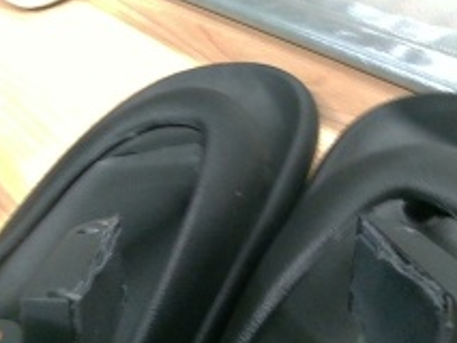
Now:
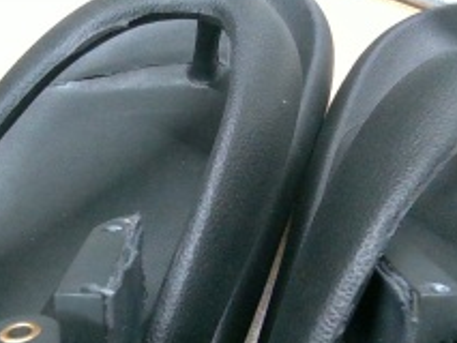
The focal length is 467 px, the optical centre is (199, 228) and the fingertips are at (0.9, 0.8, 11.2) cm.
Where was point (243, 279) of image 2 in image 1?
[217, 311]
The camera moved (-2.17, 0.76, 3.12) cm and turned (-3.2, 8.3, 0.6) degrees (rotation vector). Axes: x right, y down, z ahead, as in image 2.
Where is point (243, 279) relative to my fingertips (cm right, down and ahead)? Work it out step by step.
In image 1: (217, 311)
Lens distortion: small
Without the rotation = (217, 311) rotated by (3.2, -8.3, -0.6) degrees = (150, 285)
Disparity in x = 150 − 243 = -93 px
Pixels from centre = 150 − 199 = -49 px
Depth = (focal length × move right − pixels from centre × move ahead) ÷ disparity = (467 × (-2.17) − (-49) × 3.12) ÷ (-93) = (-1013.39 − (-152.88)) ÷ (-93) = -860.51 ÷ (-93) = 9.3 cm
Right of the camera = (x − centre x) × depth ÷ focal length = (243 − 199) × 9.3 ÷ 467 = 0.9 cm
Down from the camera = (y − centre y) × depth ÷ focal length = (279 − 228) × 9.3 ÷ 467 = 1.0 cm
From the fingertips = (right, down, depth) − fingertips = (0.9, 1.0, 9.3) − (0.9, 0.8, 11.2) = (0.0, 0.2, -1.9) cm
If I closed now, would that point be between the fingertips? yes
